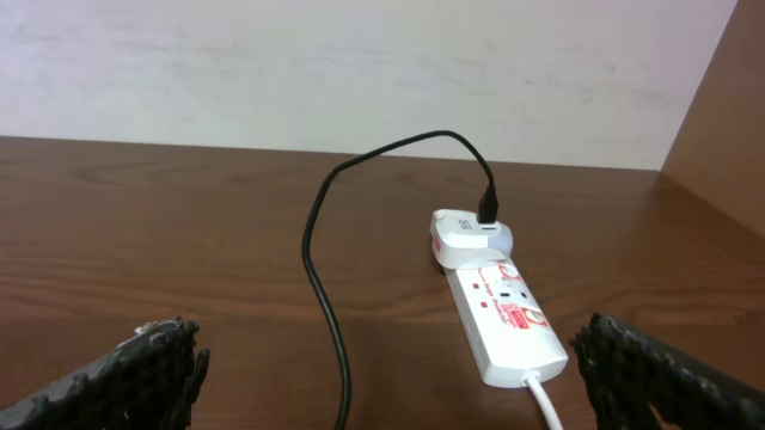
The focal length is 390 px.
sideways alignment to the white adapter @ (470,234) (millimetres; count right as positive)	78
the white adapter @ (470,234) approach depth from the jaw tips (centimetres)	23.0
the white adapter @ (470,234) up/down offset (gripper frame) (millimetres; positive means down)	87
